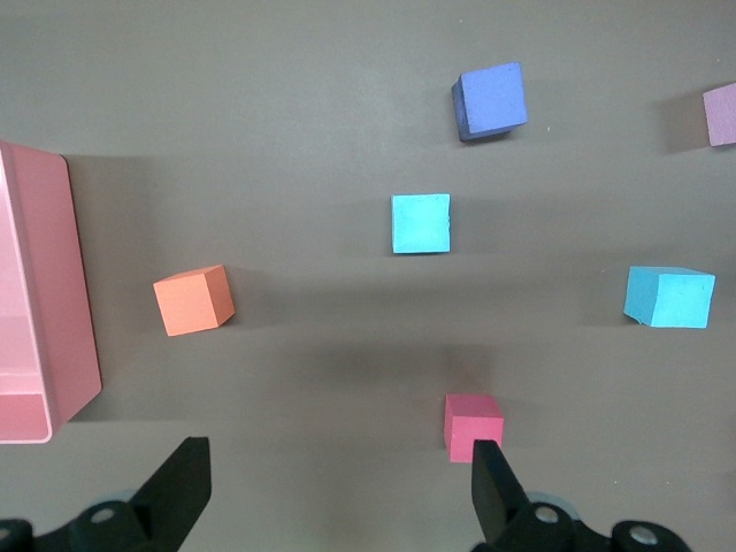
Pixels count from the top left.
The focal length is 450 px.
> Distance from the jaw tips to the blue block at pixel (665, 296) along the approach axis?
Roughly 12.2 inches.
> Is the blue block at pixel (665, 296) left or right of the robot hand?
Going by the photo, right.
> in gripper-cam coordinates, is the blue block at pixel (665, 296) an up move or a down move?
Up, in the camera frame.
